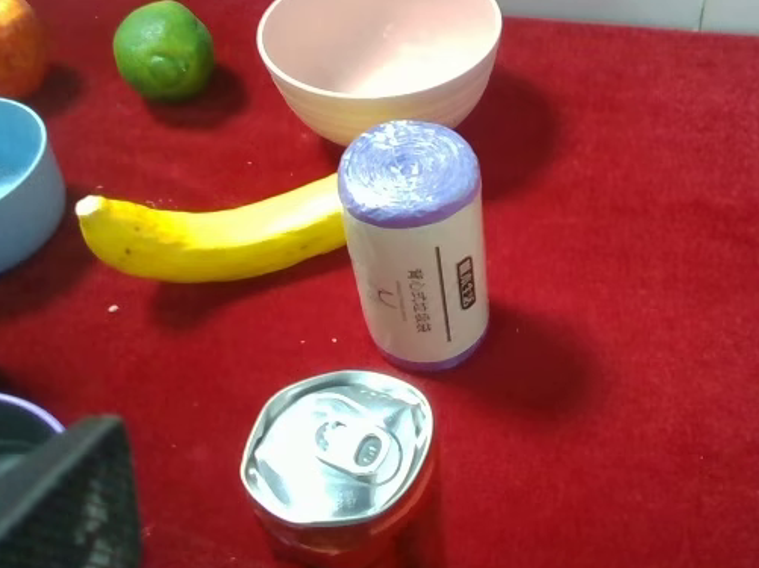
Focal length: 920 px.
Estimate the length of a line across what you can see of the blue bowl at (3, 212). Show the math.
Actual size: about 9.6 cm
Edges: (18, 103), (18, 262)
Apparent size = 262 - 103 = 159 px
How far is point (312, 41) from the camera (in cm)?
61.1
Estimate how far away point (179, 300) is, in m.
0.512
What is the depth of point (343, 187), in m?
0.406
